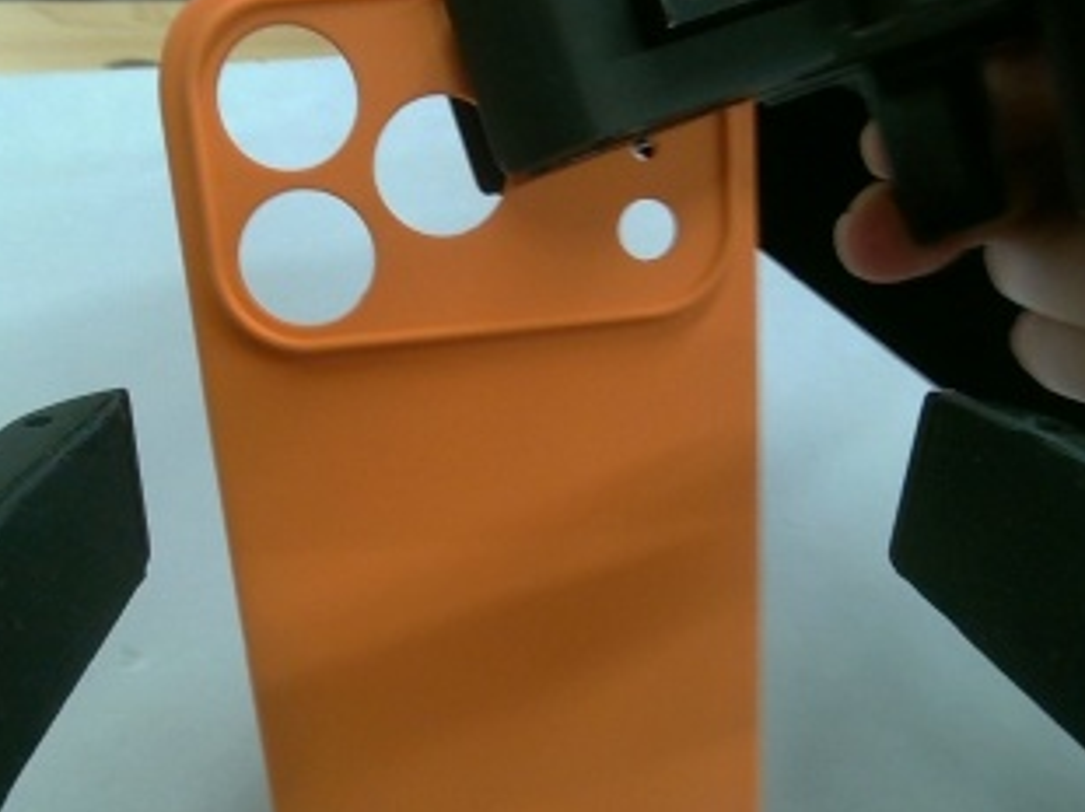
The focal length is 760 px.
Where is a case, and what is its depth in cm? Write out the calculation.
Position in the image: (502, 565)
Endpoints: (209, 407), (755, 404)
Size in the image = √((755 − 209)² + (407 − 404)²) = 546 px
Real size ≈ 5.9 cm
Depth = focal length × real size / size in the image = 760 × 5.9 / 546 = 8.2 cm
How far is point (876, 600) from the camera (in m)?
0.282
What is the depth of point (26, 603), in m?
0.085
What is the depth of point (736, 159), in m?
0.079
